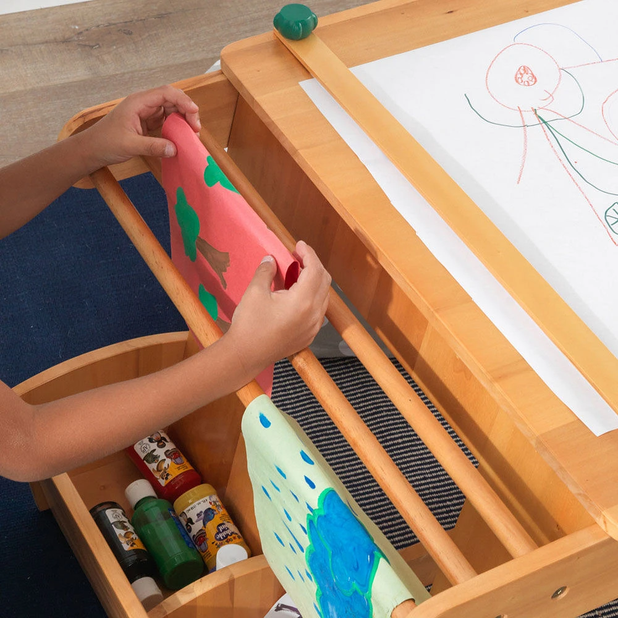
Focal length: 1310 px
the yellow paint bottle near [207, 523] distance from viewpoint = 1.46 m
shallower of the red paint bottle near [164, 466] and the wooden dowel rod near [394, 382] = the wooden dowel rod
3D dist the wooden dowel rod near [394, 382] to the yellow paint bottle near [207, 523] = 0.41 m
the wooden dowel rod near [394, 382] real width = 0.02 m
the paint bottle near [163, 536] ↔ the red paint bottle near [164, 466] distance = 0.10 m
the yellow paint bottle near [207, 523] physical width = 0.05 m
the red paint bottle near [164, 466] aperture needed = 0.05 m
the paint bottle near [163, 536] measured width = 0.05 m
